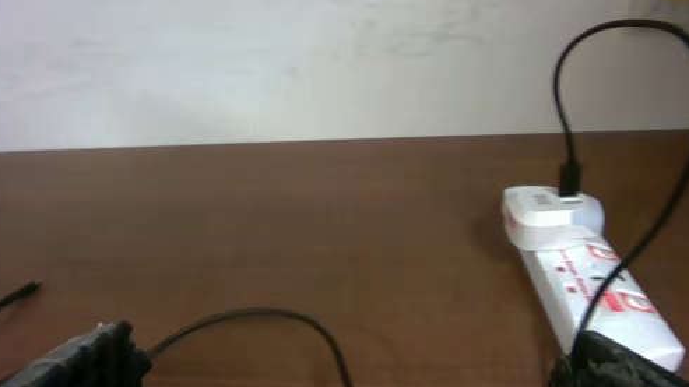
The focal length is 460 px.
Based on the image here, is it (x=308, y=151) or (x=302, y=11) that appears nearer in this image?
(x=302, y=11)

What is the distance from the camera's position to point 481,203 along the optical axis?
0.470 meters

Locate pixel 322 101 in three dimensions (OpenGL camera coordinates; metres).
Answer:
(-0.030, 0.124, -0.607)

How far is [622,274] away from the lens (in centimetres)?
32.6

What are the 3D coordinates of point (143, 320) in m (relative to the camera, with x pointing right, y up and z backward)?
(-0.153, -0.097, -0.350)

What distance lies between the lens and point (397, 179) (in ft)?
1.717

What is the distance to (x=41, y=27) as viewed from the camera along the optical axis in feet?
1.870

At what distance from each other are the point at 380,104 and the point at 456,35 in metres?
0.129

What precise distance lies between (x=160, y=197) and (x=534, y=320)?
1.328 feet

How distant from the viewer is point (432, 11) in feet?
1.789

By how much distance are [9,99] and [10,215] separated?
0.212 metres

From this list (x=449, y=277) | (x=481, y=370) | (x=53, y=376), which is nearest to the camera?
(x=53, y=376)

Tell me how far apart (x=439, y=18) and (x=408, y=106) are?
0.118 metres

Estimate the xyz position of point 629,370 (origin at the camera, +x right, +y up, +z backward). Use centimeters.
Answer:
(4.7, -2.9, -7.4)

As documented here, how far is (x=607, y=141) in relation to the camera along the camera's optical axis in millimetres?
585

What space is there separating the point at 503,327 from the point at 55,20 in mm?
618

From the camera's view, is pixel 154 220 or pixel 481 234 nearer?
pixel 481 234

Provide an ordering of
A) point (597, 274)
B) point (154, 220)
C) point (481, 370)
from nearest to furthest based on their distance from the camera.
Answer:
point (481, 370), point (597, 274), point (154, 220)

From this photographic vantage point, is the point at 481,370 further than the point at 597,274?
No

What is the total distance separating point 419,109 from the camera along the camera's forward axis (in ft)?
1.999

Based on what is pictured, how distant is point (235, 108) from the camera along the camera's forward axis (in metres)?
0.617

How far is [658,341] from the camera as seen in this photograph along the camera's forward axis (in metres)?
0.275

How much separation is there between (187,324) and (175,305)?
27 millimetres
